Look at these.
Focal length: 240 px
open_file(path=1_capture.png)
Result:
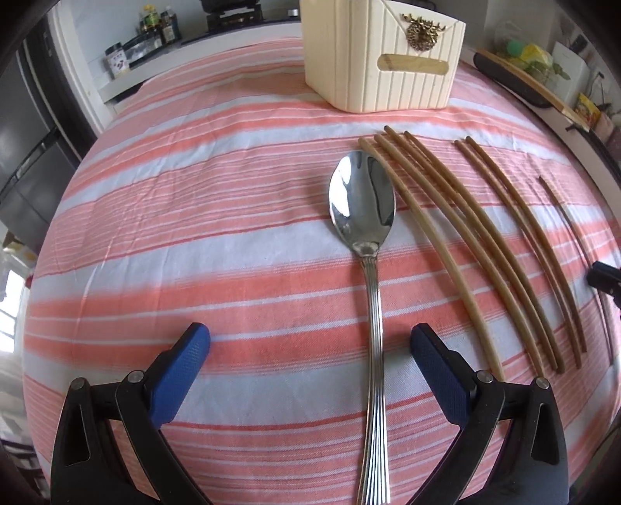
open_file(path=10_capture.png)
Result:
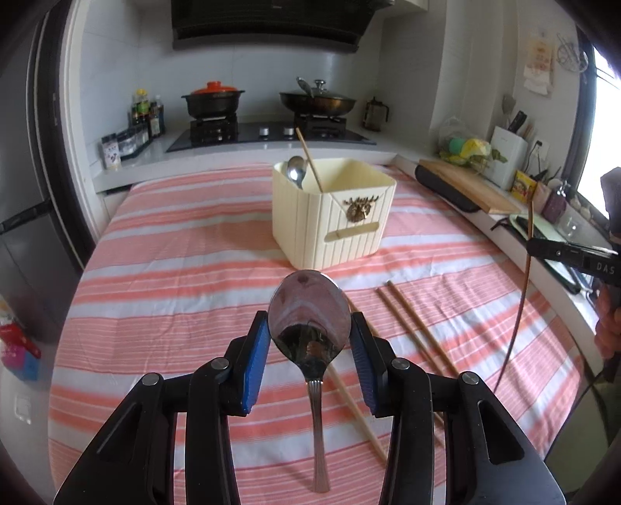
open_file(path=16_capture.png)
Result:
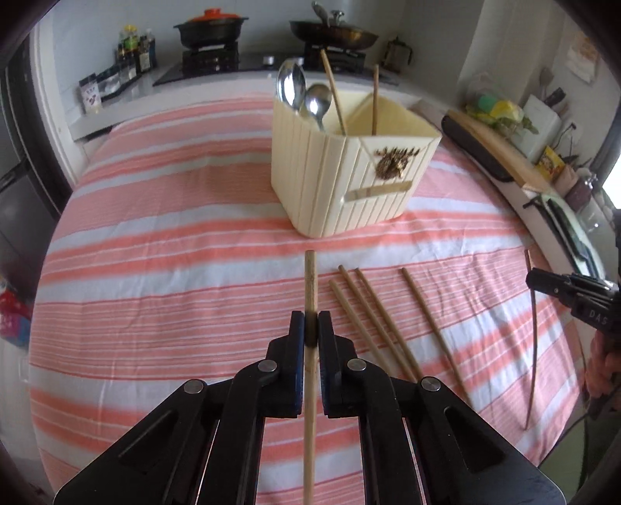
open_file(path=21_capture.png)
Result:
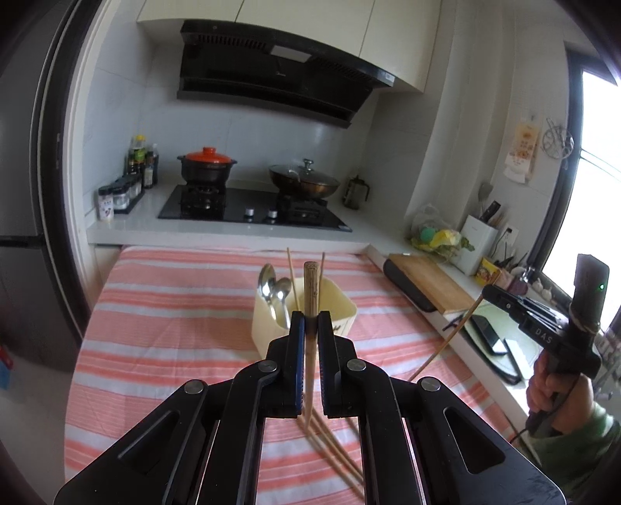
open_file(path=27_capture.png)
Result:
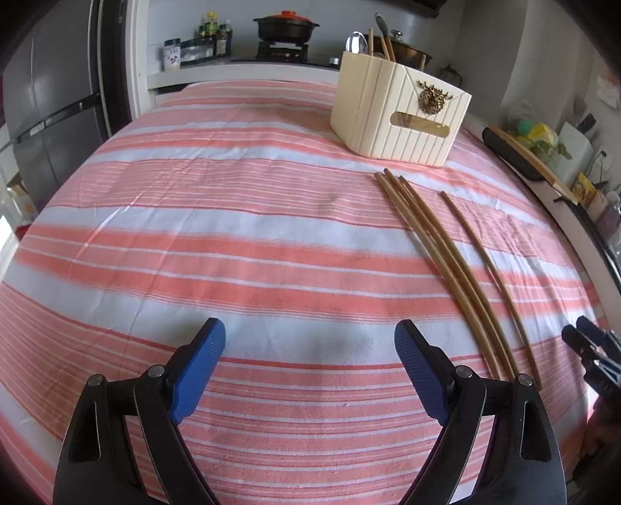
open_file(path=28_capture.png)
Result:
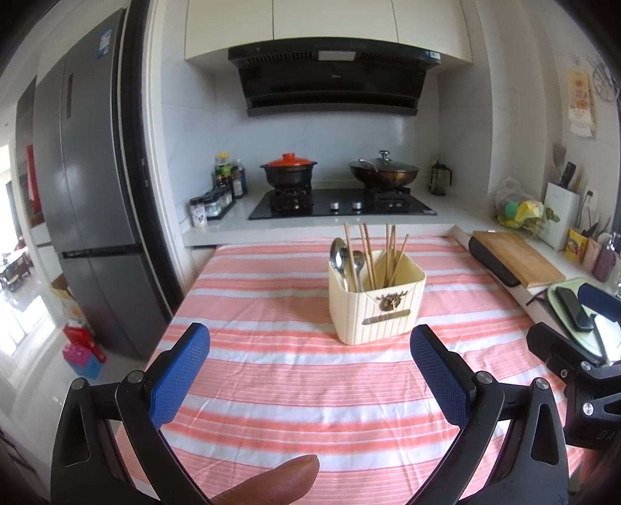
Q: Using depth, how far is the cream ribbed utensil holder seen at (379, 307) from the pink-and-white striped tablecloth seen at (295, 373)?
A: About 18.2 centimetres.
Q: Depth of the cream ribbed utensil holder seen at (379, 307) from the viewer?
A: About 38.8 centimetres.
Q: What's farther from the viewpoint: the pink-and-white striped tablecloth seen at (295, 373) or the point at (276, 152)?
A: The point at (276, 152).
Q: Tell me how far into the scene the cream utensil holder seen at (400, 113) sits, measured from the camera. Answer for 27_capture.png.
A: About 22.5 centimetres.
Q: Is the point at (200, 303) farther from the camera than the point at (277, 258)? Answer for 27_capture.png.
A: Nope.
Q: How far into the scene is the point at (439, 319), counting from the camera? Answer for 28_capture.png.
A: About 45.1 centimetres.
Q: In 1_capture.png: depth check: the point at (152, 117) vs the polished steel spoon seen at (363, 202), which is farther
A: The point at (152, 117).
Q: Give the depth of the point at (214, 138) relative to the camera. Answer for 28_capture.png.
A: About 109.2 centimetres.
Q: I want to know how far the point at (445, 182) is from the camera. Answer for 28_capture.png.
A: About 112.2 centimetres.
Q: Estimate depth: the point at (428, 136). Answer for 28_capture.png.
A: About 113.8 centimetres.
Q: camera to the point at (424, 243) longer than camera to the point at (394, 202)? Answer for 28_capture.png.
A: Nope.
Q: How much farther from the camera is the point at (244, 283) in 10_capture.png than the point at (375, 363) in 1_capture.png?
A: 21.6 centimetres.
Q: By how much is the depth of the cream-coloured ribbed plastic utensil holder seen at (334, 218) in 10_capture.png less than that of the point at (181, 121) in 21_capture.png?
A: 61.2 centimetres.
